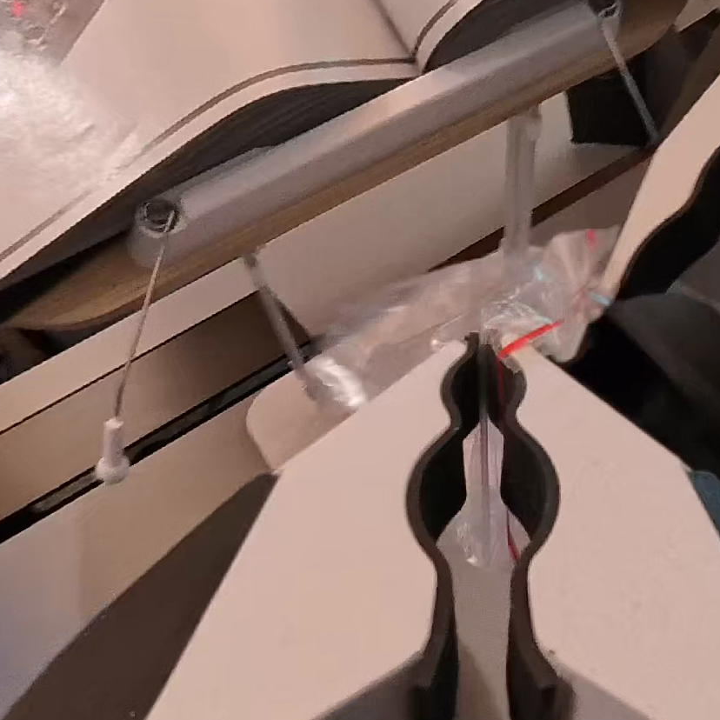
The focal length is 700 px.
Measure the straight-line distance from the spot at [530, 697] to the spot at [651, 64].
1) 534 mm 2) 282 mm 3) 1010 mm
1

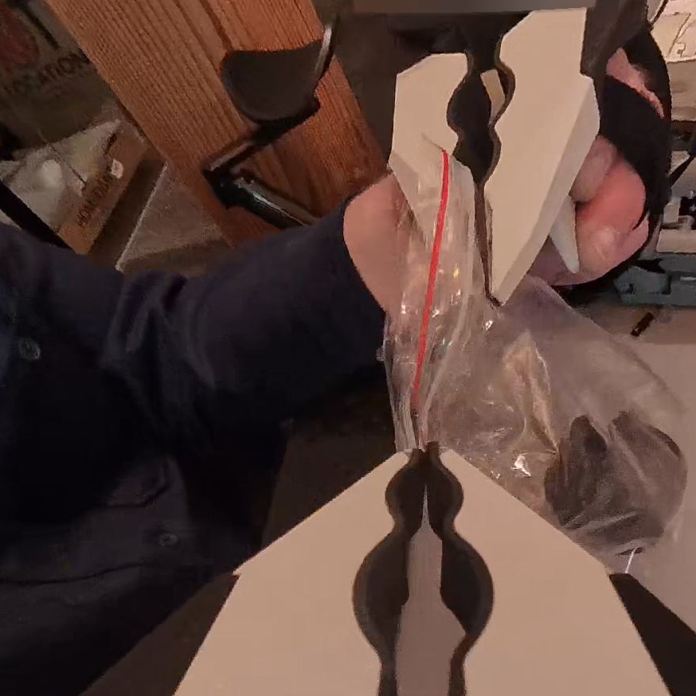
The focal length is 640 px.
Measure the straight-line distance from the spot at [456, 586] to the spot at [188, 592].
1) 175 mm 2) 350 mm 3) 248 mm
2

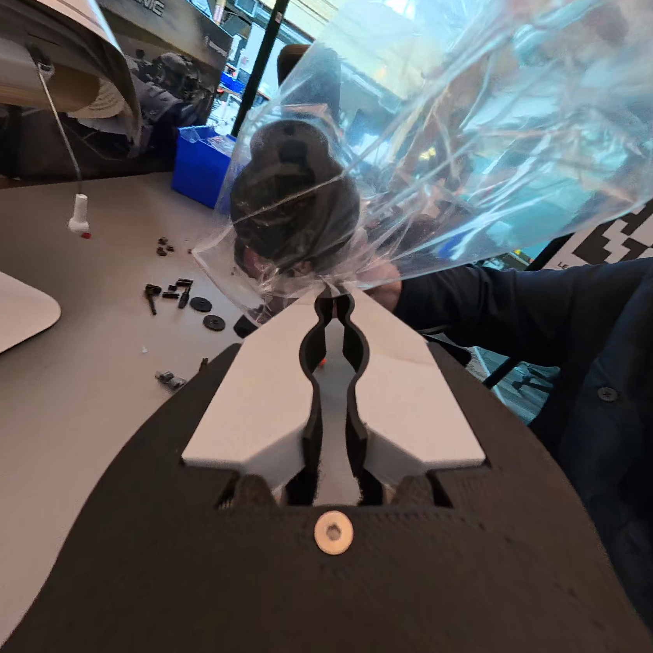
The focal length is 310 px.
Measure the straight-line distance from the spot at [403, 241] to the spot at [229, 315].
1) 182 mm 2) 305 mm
2

